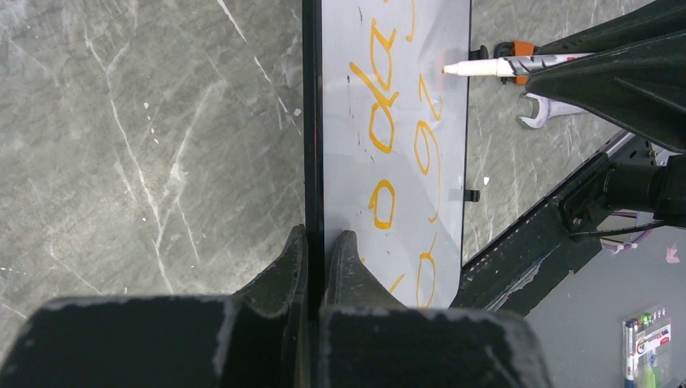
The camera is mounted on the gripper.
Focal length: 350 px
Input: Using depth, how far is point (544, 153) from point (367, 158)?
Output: 38.7 cm
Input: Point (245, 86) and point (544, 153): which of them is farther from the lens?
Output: point (544, 153)
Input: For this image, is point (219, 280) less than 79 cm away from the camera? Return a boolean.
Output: true
